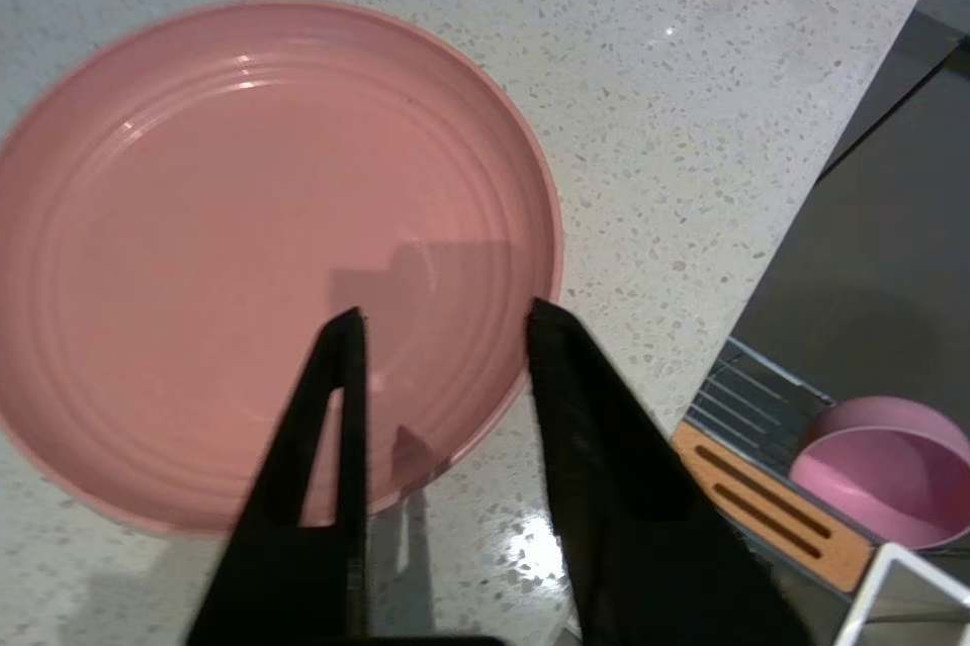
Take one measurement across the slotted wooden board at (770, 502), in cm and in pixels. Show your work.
Real size ≈ 4.0 cm
Edge pixels: (752, 530), (783, 483)
Size in pixels = √((783 - 752)² + (530 - 483)²) = 56 px
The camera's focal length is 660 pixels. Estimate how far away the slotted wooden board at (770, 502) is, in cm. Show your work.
Distance from the camera = focal length × real size / size in pixels = 660 × 4.0 / 56 = 47.1 cm
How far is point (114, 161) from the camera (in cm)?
24.8
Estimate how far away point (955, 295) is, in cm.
48.3
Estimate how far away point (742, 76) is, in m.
0.26
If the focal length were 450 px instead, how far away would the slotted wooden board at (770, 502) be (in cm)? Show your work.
Distance from the camera = focal length × real size / size in pixels = 450 × 4.0 / 56 = 32.1 cm
